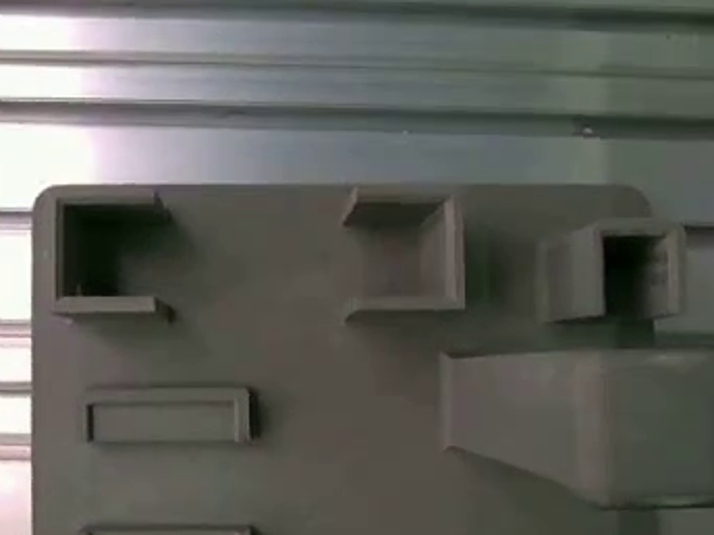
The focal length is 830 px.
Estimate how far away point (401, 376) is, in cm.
28.4
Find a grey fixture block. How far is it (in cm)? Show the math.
Pixel: (629, 428)
Edge pixels: (588, 351), (588, 500)
Apparent size = 500 − 351 = 149 px
Physical size ≈ 2.7 cm
Depth = focal length × physical size ÷ apparent size = 830 × 2.7 ÷ 149 = 15.0 cm
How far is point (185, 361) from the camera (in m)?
0.28
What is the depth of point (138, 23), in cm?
29.3
